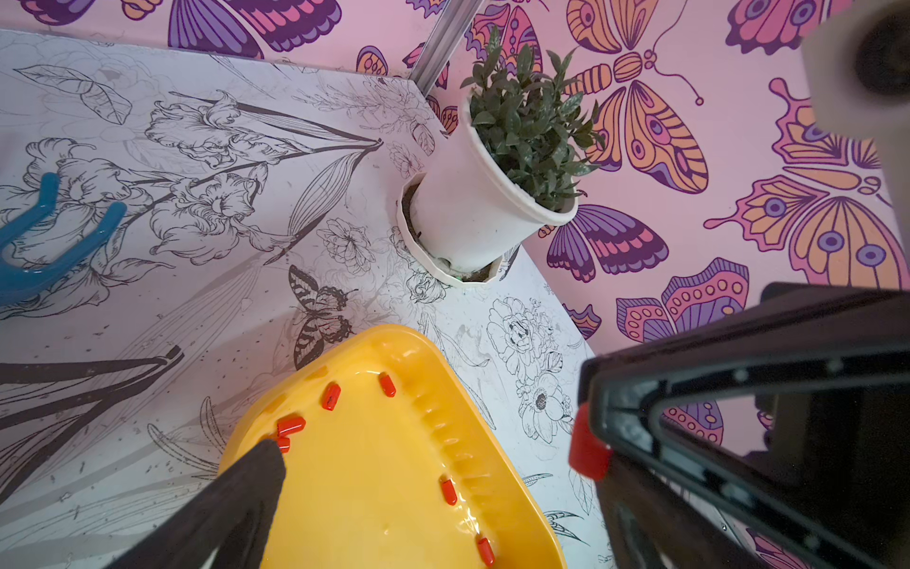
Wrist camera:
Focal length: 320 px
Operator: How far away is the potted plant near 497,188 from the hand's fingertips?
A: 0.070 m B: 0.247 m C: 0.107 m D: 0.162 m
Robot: B
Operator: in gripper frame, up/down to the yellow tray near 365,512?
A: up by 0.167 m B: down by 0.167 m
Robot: B
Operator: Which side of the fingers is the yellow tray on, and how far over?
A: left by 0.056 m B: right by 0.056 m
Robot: A
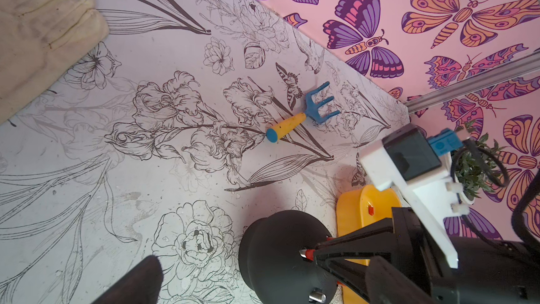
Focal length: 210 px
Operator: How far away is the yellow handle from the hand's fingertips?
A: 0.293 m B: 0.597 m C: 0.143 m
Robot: A
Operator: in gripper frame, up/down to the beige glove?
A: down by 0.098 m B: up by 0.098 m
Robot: B
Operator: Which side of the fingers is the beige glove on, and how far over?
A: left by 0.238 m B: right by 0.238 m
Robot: A
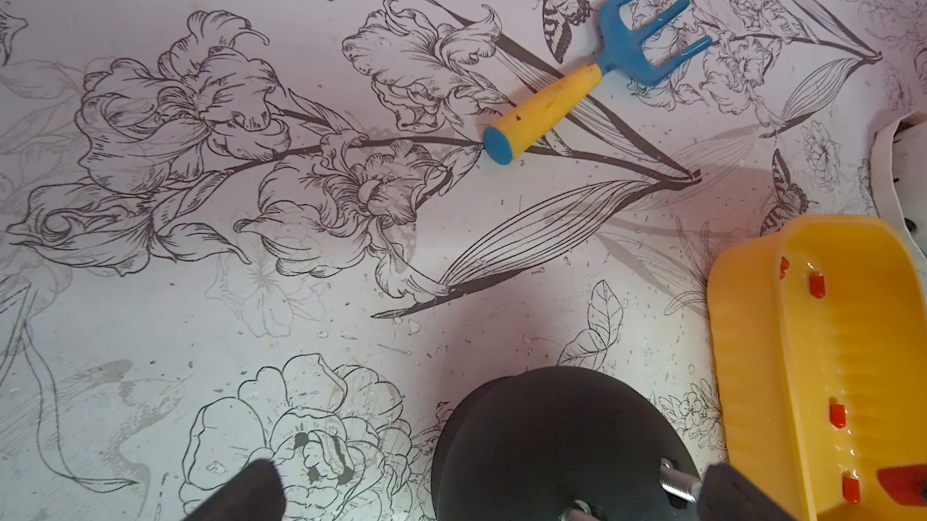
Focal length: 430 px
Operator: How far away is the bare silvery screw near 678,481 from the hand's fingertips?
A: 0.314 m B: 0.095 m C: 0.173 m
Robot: B
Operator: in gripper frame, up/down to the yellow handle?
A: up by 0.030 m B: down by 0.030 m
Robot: A
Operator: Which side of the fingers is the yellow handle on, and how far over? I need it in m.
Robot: Right by 0.019 m
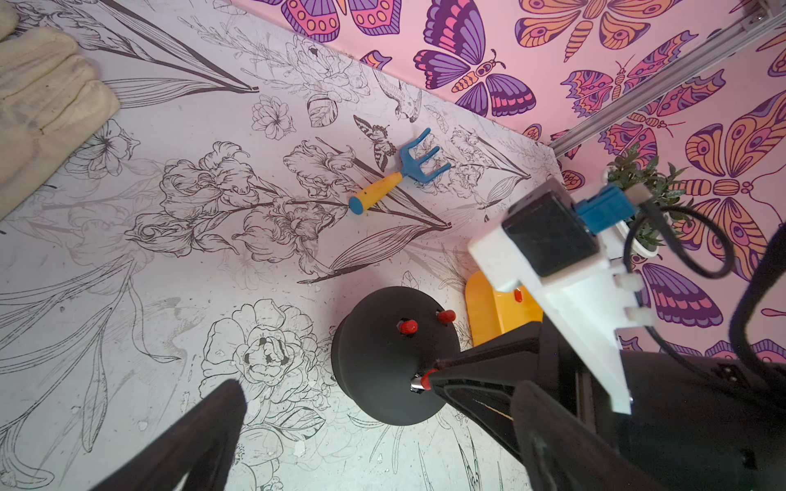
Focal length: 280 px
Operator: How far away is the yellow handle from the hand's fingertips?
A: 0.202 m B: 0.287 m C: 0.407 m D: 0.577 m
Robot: B
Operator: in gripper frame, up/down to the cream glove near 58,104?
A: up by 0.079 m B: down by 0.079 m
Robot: A
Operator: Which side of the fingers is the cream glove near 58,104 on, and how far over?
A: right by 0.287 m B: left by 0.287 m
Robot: B
